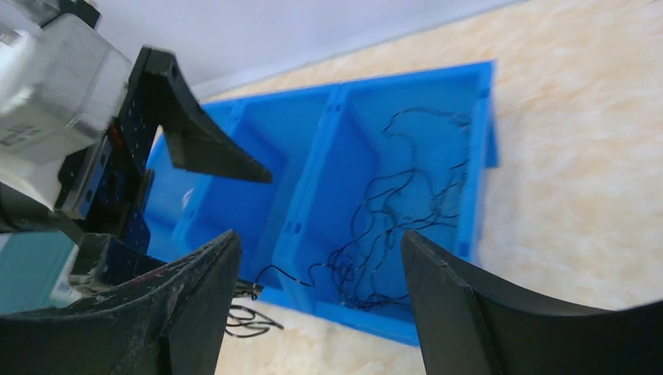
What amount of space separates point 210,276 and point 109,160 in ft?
0.40

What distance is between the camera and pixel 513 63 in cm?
41.5

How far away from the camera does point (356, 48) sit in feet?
1.93

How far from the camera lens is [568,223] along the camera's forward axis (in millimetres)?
306

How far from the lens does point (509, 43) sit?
432 mm

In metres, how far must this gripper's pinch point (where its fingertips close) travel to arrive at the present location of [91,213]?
0.13

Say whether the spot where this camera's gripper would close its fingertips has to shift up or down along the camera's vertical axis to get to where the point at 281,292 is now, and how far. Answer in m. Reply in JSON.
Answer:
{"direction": "down", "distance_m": 0.084}

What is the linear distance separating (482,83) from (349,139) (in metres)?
0.14

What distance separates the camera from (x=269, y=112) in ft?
1.45

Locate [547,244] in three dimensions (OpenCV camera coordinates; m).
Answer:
(0.197, 0.050, 0.306)

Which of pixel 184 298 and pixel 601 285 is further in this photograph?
pixel 601 285

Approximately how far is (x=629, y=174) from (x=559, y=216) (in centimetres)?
6.9

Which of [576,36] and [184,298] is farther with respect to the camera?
[576,36]

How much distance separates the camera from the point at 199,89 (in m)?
0.77

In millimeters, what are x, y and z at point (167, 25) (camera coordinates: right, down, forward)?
(-310, -311, 632)

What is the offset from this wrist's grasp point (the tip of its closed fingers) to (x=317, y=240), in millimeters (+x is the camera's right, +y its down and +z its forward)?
(-10, 27, 170)

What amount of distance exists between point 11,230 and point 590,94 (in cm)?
49.1

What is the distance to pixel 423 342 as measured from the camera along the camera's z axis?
11.8 centimetres

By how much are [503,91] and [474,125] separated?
0.574 feet

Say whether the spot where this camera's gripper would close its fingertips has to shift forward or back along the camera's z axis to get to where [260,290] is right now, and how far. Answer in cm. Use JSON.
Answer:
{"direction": "forward", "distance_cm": 8.1}

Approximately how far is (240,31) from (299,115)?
0.30m

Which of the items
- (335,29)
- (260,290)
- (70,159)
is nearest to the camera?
(70,159)

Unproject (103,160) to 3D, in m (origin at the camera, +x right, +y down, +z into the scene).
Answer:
(-0.113, -0.015, 0.166)

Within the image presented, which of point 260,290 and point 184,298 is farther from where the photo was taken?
point 260,290

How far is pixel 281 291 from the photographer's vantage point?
1.137 feet

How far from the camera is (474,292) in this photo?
0.260 feet

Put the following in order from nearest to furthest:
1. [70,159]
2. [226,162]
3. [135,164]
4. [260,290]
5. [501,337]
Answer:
[501,337] < [70,159] < [135,164] < [260,290] < [226,162]
